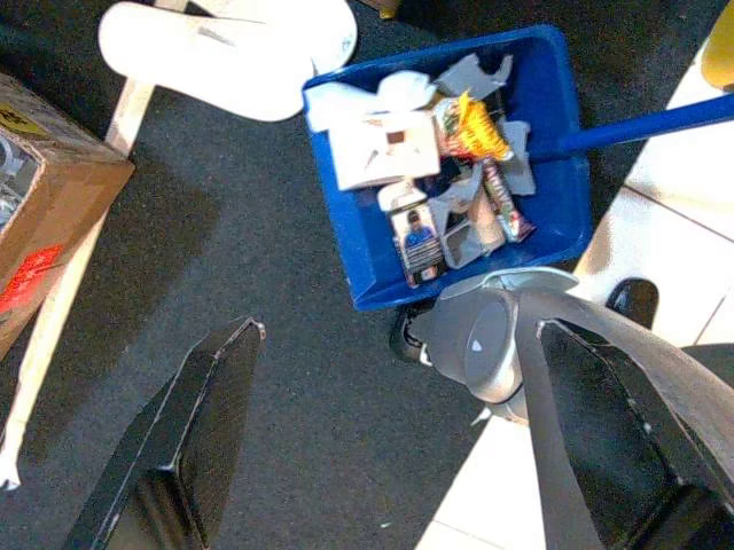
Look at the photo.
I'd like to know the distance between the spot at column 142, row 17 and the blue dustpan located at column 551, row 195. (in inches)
21.9 inches

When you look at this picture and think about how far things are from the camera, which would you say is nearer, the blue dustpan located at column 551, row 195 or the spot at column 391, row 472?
the blue dustpan located at column 551, row 195

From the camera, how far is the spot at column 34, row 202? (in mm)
473 millimetres

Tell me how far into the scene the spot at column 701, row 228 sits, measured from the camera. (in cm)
67.8 centimetres

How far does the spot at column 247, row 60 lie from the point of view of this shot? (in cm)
59.5 centimetres

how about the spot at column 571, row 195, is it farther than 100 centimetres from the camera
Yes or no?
no

